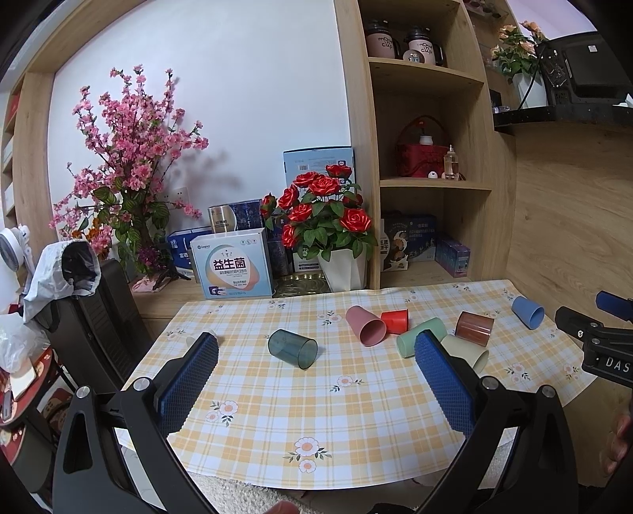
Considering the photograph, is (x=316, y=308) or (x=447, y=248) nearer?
(x=316, y=308)

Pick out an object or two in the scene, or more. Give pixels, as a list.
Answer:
- clear teal cup [293, 348]

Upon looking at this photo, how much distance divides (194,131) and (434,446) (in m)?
1.169

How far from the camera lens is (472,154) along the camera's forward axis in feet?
2.247

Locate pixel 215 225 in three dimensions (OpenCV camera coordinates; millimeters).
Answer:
(-385, -143, 888)

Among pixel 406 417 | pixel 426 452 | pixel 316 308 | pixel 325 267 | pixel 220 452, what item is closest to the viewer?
pixel 426 452

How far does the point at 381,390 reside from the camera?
41.7 cm

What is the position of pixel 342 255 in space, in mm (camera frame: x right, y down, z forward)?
(82, -22, 713)

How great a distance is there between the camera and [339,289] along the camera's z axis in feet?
2.612

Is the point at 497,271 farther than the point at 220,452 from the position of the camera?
Yes

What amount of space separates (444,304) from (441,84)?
2.484 ft

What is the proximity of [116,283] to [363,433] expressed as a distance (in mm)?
891

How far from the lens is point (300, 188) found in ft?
2.298

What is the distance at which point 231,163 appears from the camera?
38.12 inches

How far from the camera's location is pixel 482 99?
0.525 meters

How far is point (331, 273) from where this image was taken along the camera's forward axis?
2.536ft

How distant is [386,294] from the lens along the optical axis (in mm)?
737

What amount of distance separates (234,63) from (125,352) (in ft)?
4.175
